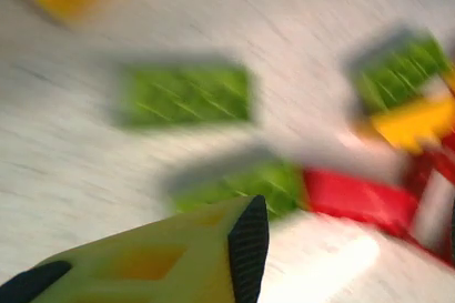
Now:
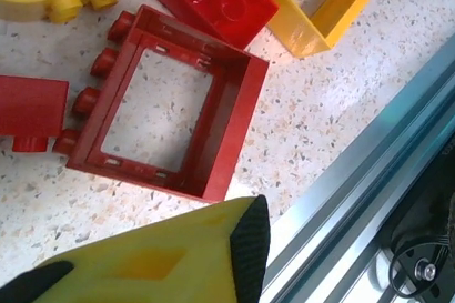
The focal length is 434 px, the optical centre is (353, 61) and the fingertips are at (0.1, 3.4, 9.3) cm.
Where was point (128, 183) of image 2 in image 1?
[425, 255]
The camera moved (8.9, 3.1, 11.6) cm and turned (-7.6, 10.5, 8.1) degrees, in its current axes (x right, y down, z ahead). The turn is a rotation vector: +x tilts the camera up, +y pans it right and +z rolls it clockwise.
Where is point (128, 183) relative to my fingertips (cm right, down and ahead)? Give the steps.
In image 1: (425, 255)
Lens distortion: small
Without the rotation = (425, 255) rotated by (7.6, -10.5, -8.1) degrees = (364, 181)
Parallax in x = 364 − 128 = 236 px
Pixels from centre = 364 − 353 = 11 px
Depth = (focal length × move right − pixels from centre × move ahead) / parallax = (434 × 8.9 − 11 × 11.6) / 236 = (3862.6 − 127.6) / 236 = 3735 / 236 = 15.8 cm
Right of the camera = (x − centre x) × depth / focal length = (128 − 353) × 15.8 / 434 = -8.2 cm
Down from the camera = (y − centre y) × depth / focal length = (183 − 61) × 15.8 / 434 = 4.4 cm
From the fingertips = (right, down, depth) − fingertips = (-8.2, 4.4, 15.8) − (0.1, 3.4, 9.3) = (-8.3, 1.0, 6.5) cm
Would the fingertips close on that exact spot? no
